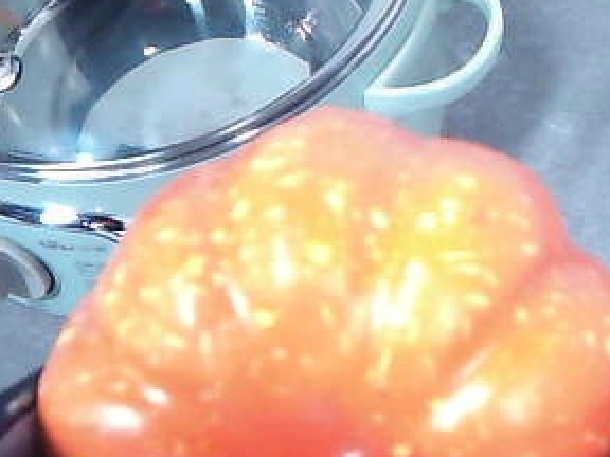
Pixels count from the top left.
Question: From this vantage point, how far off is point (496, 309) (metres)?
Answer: about 0.102 m

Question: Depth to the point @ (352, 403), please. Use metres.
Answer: about 0.099 m

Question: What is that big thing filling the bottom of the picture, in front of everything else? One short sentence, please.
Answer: It looks like a large, ribbed orange-red tomato with shiny yellowish highlights.

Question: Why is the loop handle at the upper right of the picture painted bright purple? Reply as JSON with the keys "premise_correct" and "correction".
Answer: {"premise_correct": false, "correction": "The loop handle at the upper right is a pale blue-green, not bright purple."}

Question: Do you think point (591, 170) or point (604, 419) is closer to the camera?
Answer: point (604, 419)

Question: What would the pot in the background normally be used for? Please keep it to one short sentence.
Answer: It is normally used for cooking food.

